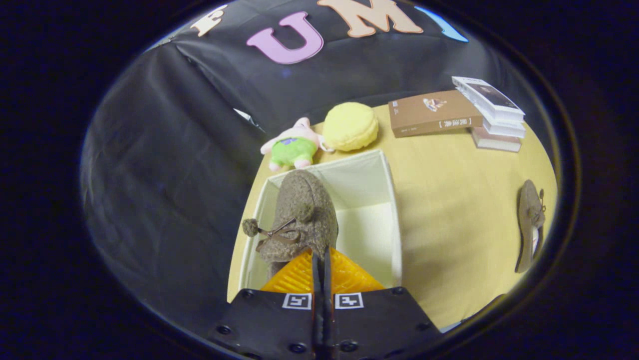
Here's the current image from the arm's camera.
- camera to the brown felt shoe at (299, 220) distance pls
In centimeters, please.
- The brown felt shoe at (299, 220) sits about 13.8 centimeters away.
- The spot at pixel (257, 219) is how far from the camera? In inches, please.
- I'd estimate 9.0 inches.
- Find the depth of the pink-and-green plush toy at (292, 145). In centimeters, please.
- 43.1 centimeters from the camera.
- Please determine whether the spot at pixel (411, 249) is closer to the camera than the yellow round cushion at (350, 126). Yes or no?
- Yes
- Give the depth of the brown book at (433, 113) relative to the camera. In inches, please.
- Depth: 12.4 inches.
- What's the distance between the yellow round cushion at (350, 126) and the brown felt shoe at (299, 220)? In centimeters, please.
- Approximately 32.2 centimeters.
